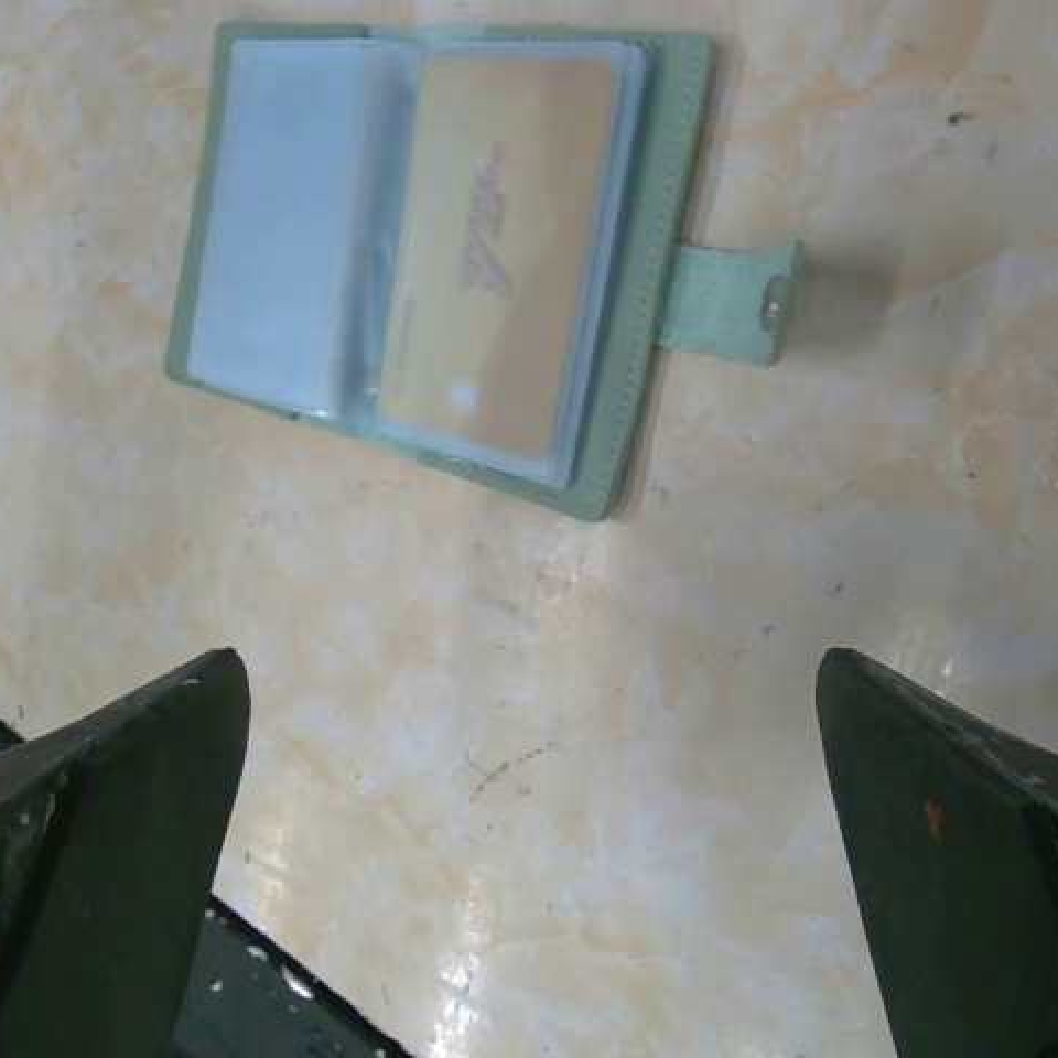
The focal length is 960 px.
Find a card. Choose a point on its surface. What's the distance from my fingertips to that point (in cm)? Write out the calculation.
Where the fingertips would meet: at (532, 667), depth ≈ 14.9 cm
Card: at (514, 115), depth ≈ 21.2 cm
Ahead = object depth − fingertip depth = 21.2 − 14.9 = 6.3 cm
Right of the fingertips ≈ -0.6 cm
Down from the fingertips ≈ -11.4 cm
Distance = √(ahead² + right² + down²) = √(6.3² + (-0.6)² + (-11.4)²) = 13.0 cm
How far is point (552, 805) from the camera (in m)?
0.236
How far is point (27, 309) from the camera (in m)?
0.344
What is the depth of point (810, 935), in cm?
20.3
